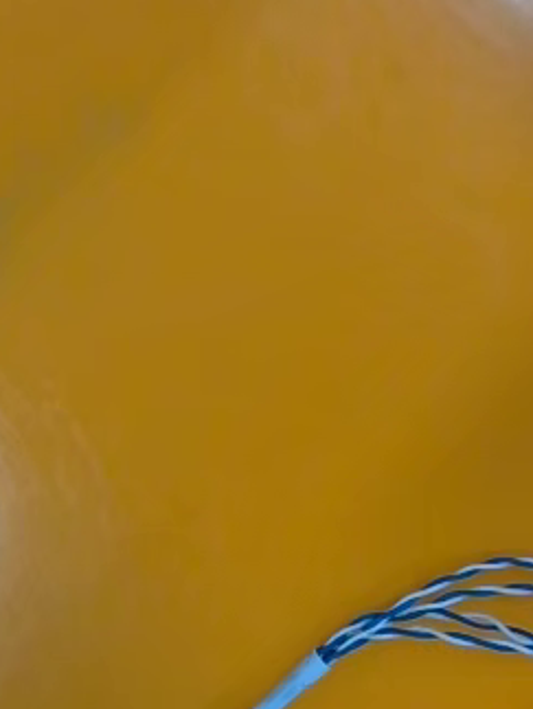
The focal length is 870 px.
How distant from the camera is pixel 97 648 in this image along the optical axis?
0.615ft

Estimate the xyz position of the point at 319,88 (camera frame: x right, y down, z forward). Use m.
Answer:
(0.010, -0.051, 0.176)

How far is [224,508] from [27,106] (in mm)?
90

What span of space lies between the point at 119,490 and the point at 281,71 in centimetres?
9.0

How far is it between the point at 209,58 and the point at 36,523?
0.101m

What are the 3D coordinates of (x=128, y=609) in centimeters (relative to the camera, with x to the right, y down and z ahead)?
(-3.0, 5.6, 18.6)

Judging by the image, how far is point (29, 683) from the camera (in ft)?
0.620

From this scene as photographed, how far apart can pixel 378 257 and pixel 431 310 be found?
1.5 centimetres

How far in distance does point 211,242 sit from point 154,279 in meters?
0.014

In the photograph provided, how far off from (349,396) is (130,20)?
8.4 cm

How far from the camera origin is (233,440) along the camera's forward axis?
0.597 feet

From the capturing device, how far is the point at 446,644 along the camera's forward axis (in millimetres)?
182

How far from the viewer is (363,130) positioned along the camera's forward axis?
17.6 centimetres

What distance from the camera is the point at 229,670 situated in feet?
0.610

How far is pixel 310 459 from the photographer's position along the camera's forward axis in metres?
0.181

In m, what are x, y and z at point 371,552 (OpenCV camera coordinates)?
(0.023, 0.042, 0.182)

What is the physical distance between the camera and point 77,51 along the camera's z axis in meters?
0.178

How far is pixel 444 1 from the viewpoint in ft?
0.568
